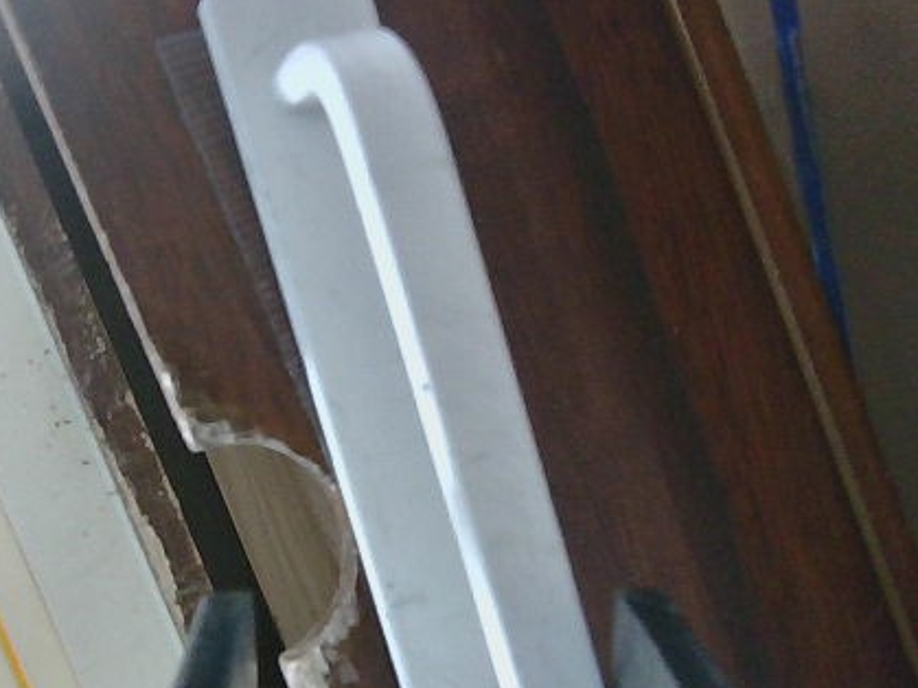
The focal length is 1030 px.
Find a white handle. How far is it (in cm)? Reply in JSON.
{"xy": [329, 101], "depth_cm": 14.9}
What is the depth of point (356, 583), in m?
0.17
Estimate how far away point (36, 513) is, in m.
0.26
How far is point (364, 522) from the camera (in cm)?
16.6
